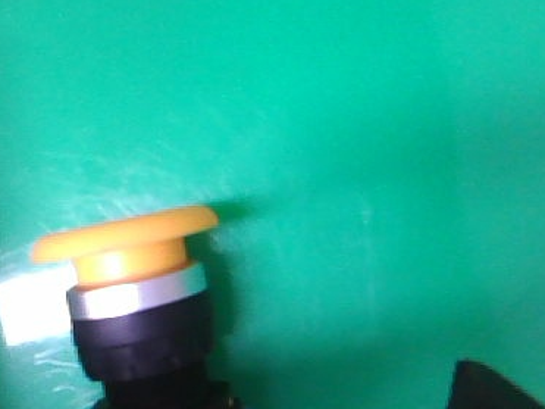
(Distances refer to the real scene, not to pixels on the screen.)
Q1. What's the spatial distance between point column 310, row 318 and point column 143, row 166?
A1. It's about 5.3 cm.

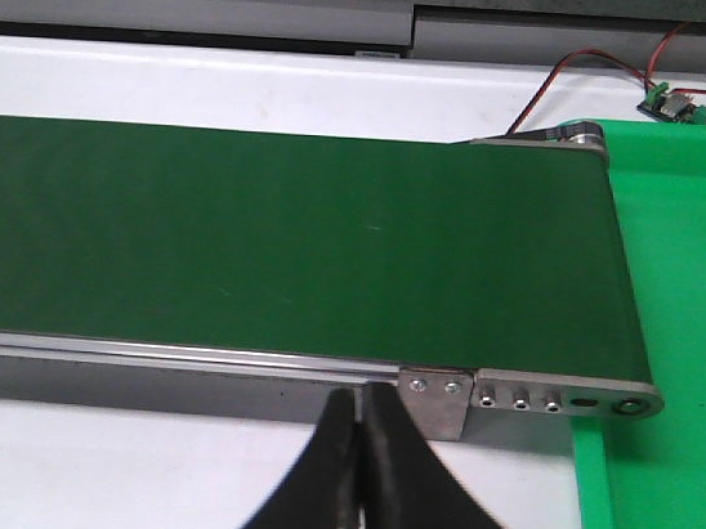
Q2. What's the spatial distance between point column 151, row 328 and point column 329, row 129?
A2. It's about 24.8 cm.

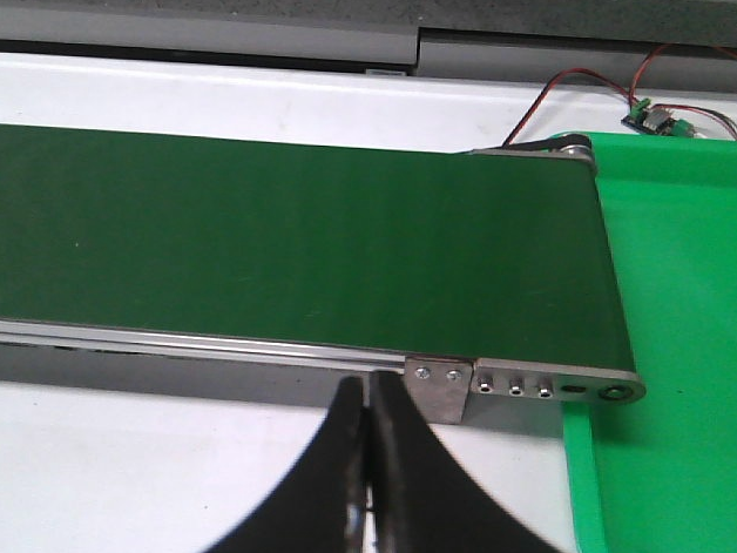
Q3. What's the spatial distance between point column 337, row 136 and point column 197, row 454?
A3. It's about 28.1 cm.

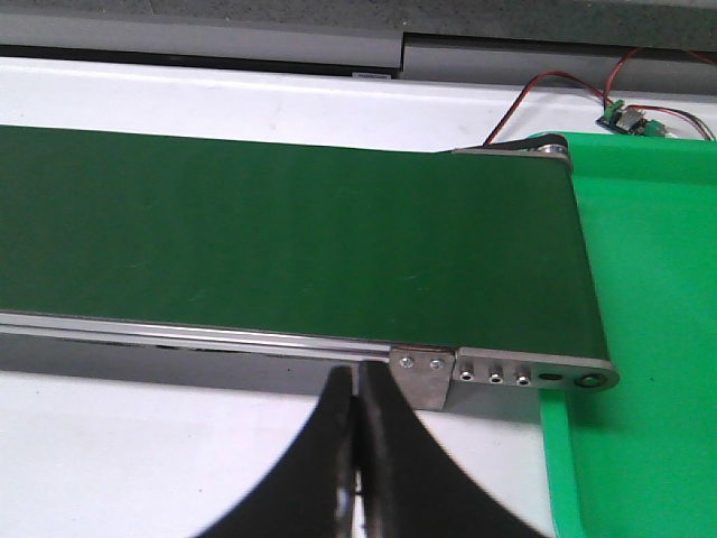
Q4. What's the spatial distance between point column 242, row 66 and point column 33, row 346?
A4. It's about 33.6 cm.

